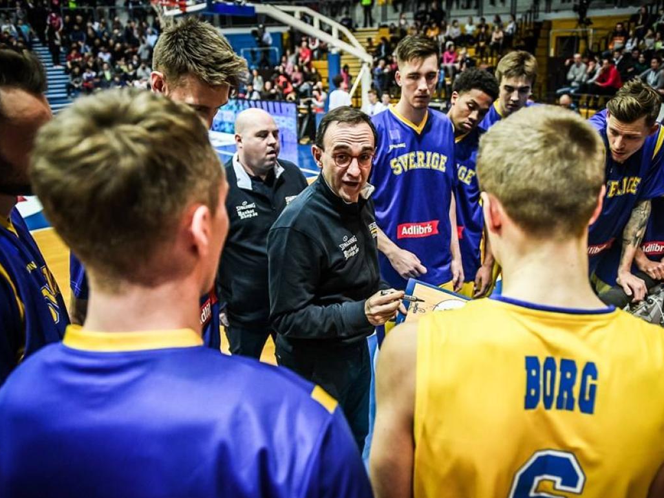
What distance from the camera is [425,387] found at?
1191mm

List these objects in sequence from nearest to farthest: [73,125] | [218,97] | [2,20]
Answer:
[73,125] → [218,97] → [2,20]

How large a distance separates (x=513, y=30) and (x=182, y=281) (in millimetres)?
19429

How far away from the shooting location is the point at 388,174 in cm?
364

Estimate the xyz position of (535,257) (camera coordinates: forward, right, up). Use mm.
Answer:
(1226, 465, -20)

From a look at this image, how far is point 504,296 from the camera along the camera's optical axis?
4.02ft

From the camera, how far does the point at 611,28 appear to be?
1727 cm

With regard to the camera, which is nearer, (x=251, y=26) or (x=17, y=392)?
(x=17, y=392)

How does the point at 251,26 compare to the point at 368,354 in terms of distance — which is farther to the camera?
the point at 251,26

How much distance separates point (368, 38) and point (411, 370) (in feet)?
76.7

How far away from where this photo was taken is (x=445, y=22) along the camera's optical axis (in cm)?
2097

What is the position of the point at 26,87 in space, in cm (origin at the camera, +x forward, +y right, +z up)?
(183, -99, 52)

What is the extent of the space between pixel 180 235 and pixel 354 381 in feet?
6.14

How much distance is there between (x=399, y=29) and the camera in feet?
68.9

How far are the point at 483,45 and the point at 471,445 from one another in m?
19.0

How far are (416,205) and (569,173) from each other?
2.49 metres

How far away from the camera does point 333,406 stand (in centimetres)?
103

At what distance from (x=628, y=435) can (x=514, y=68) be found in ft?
12.7

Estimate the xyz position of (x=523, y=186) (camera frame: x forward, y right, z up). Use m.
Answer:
(1.19, 0.42, 0.14)

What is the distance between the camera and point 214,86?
2.42 meters

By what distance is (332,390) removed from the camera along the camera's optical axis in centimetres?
263

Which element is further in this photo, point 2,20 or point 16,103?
point 2,20

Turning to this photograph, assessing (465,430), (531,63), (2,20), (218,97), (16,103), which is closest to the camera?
(465,430)
